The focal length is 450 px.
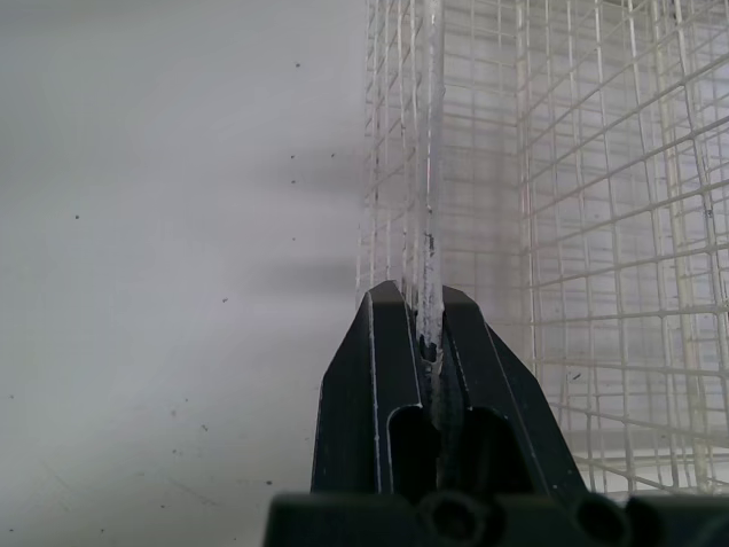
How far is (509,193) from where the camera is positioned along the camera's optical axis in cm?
20.1

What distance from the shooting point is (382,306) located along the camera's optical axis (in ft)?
0.249

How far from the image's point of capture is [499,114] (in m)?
0.208

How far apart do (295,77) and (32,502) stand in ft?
0.635

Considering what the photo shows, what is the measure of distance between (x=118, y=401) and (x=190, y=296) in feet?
0.151

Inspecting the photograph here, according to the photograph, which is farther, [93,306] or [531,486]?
[93,306]

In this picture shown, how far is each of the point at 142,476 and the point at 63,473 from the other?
0.027 meters

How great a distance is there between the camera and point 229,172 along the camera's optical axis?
0.186 metres

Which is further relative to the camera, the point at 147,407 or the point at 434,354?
the point at 147,407

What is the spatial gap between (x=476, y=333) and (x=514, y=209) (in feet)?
0.465

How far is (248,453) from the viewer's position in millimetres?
167

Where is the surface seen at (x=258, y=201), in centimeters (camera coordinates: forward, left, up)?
(18.6, 4.4, 3.0)

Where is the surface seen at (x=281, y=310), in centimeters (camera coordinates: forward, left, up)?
(17.9, 3.3, -1.5)

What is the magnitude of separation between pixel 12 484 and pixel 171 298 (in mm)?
82

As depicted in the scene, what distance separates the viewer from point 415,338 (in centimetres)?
7.2

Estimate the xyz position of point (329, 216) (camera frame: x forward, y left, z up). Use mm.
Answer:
(189, 15, 24)

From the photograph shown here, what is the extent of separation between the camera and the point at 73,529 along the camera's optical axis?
0.506ft

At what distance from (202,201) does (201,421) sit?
0.283 feet

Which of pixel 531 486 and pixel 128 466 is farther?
pixel 128 466

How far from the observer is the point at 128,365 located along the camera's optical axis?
0.546ft

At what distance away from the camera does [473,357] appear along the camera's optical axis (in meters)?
0.068
